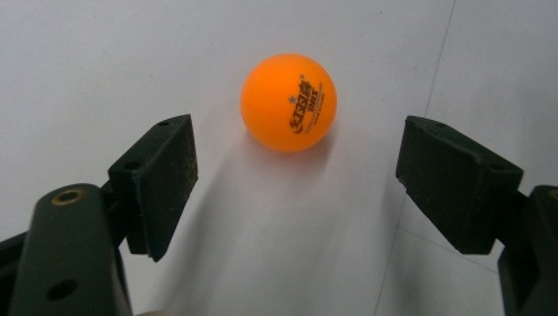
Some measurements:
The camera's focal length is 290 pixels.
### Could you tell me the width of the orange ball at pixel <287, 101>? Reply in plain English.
The orange ball at pixel <287, 101>: about 36 millimetres.

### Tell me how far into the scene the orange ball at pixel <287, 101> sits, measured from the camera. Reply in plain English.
It's roughly 101 millimetres from the lens.

